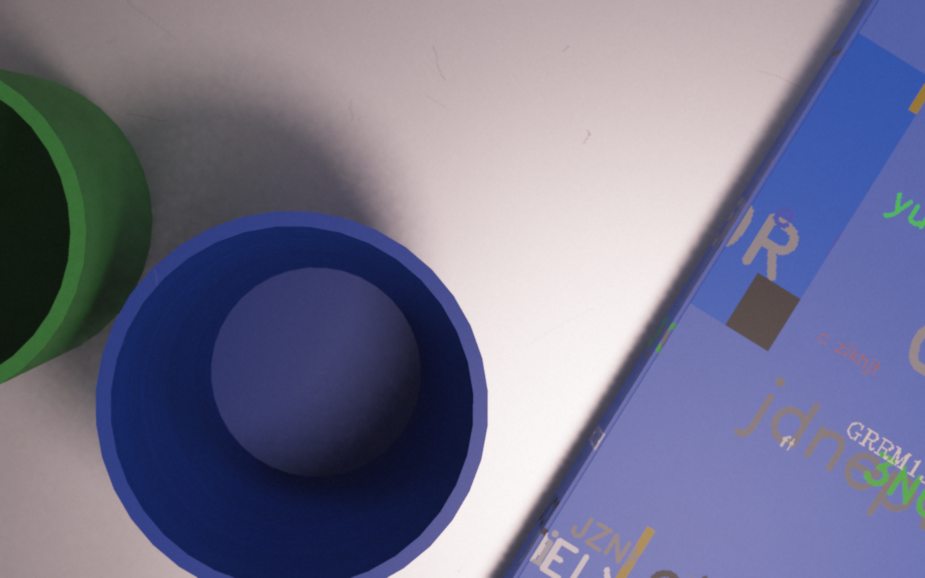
Q: How far do you reckon the cup @ <292, 402> is from the point at <575, 161>, in mm?
A: 86 millimeters
Q: How far is the point at <900, 341> from me, looking through this camera, in mm?
A: 555 millimeters
Q: Please tell me the depth of the cup @ <292, 402> as seen from the camera. In mm, please.
A: 572 millimeters
Q: I'm wondering how far the point at <793, 116> is from the point at <900, 341>. In mm, please.
A: 57 millimeters
Q: How far back from the lens is the point at <825, 391>, in mm?
A: 556 millimeters
Q: What depth does the camera see the point at <793, 116> at, in mm?
A: 566 millimeters
